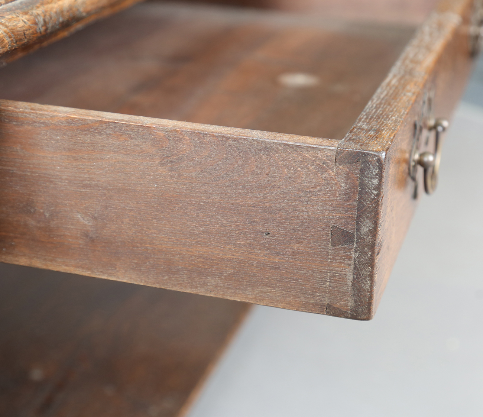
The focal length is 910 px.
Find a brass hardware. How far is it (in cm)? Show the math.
Pixel: (430, 157)
Endpoints: (426, 191), (439, 118)
Apparent size = sqrt((439 - 426)^2 + (191 - 118)^2) = 74 px
True size ≈ 5.5 cm
Distance = focal length * true size / apparent size = 910 * 5.5 / 74 = 67.6 cm
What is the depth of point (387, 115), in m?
0.580
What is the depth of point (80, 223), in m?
0.613
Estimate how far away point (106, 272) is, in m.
0.625
